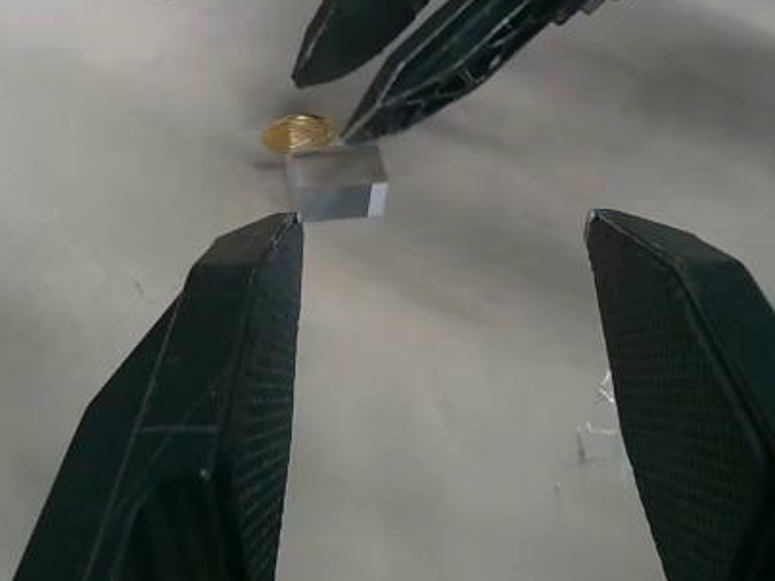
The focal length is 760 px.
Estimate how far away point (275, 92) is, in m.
0.273
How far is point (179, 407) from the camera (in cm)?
6.3
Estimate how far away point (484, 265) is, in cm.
23.8
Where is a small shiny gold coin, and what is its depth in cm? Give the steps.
Position in the image: (296, 133)
Endpoints: (264, 140), (331, 125)
Size in pixels = √((331 - 264)² + (140 - 125)²) = 69 px
Real size ≈ 2.3 cm
Distance from the camera = focal length × real size / size in pixels = 760 × 2.3 / 69 = 25.3 cm
